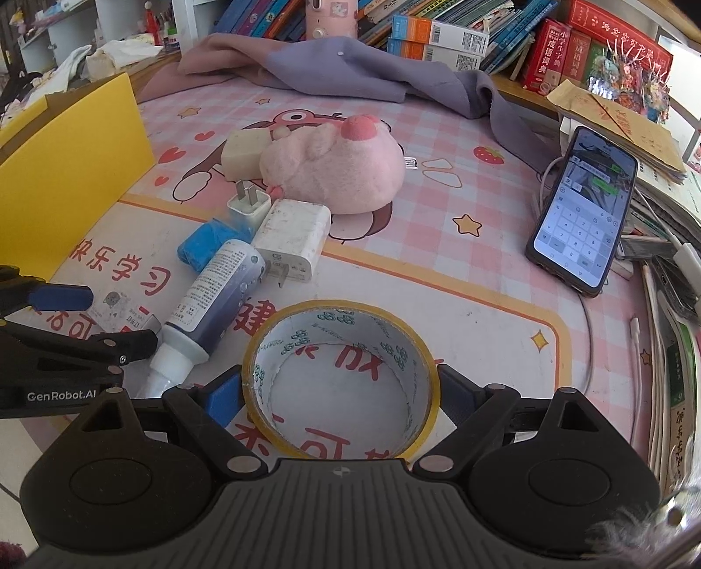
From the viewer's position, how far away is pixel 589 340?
191 millimetres

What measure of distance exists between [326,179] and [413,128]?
200mm

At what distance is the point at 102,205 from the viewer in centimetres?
25.1

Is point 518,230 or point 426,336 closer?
point 426,336

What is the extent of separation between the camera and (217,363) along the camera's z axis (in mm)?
182

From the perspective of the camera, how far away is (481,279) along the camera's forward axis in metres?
0.220

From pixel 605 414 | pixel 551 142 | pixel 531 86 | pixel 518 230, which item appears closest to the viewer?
pixel 605 414

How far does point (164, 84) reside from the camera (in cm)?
41.5

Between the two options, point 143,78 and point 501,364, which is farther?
point 143,78

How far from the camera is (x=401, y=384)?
165mm

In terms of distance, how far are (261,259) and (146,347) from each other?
8.8 centimetres

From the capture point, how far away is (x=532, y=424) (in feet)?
0.265

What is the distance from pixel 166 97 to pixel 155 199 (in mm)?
316

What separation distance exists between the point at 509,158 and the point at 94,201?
0.446m

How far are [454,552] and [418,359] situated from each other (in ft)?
0.325

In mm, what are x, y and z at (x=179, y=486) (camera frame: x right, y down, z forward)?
(-29, 35, 46)

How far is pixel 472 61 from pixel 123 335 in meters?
0.533

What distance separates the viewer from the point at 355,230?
244 millimetres

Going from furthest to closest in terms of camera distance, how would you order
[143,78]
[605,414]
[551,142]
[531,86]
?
[143,78] > [531,86] > [551,142] > [605,414]

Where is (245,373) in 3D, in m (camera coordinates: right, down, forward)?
(-0.037, 0.032, 0.122)

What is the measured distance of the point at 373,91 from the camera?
0.373 m

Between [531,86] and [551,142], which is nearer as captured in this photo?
[551,142]

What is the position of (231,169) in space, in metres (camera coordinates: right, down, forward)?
(-0.097, -0.109, 0.266)
